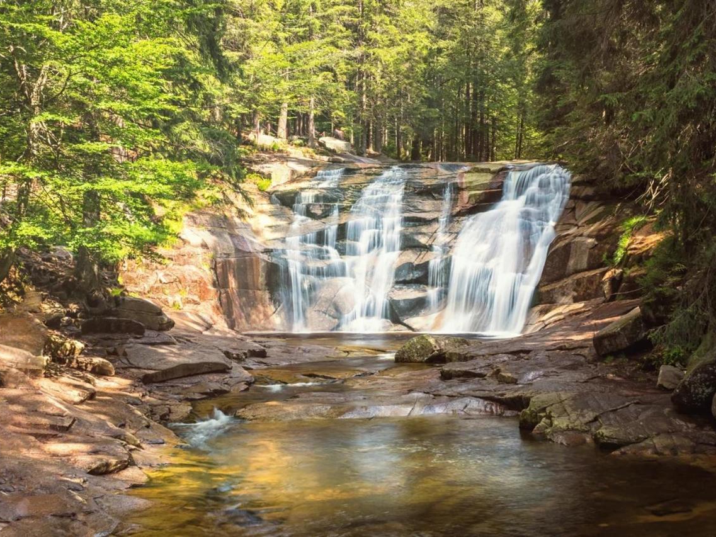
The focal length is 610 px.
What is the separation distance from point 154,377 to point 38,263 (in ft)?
17.8

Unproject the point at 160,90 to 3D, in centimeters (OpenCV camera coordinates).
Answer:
(-441, -398, 1361)

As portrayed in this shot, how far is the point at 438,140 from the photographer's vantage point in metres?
47.8

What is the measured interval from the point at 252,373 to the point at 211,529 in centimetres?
842

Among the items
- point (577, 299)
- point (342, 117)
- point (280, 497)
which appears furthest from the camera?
point (342, 117)

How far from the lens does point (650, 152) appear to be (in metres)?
8.54

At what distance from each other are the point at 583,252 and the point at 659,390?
9.48 meters

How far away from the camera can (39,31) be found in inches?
378

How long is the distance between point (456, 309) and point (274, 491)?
51.1 ft

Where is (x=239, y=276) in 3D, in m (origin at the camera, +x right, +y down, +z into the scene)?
(-4.58, 0.32, 23.59)

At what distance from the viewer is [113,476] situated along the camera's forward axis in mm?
6977

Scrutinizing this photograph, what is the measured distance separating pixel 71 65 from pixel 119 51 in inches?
33.5

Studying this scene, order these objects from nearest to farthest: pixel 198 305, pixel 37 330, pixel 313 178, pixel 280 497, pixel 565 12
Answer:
pixel 280 497 → pixel 37 330 → pixel 565 12 → pixel 198 305 → pixel 313 178

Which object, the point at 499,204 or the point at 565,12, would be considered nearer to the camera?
the point at 565,12

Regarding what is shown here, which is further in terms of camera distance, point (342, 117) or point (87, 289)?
point (342, 117)

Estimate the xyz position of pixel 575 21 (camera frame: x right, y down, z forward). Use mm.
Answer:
(4211, -4784, 11740)

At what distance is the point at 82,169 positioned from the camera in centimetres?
1107

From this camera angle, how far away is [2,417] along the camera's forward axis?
7.45 m

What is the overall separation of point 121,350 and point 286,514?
7962 mm

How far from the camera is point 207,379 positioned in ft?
42.4

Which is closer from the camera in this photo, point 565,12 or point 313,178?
point 565,12

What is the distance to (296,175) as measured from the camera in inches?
1190

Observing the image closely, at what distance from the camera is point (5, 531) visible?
16.8 ft
